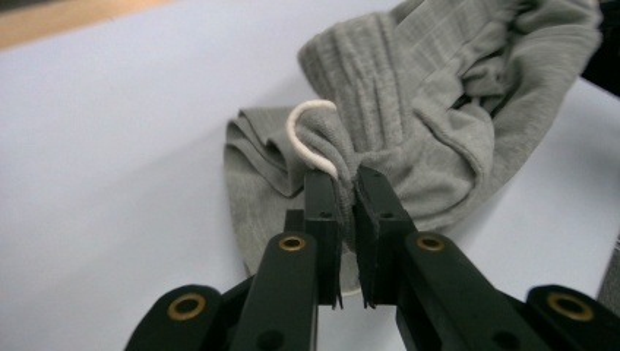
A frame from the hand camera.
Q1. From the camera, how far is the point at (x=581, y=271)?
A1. That's 9.8 inches.

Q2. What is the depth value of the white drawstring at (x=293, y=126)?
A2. Maybe 4.6 inches.

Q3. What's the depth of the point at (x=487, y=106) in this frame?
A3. Somewhere near 7.9 inches.

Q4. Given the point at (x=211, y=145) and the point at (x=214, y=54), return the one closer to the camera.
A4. That's the point at (x=211, y=145).

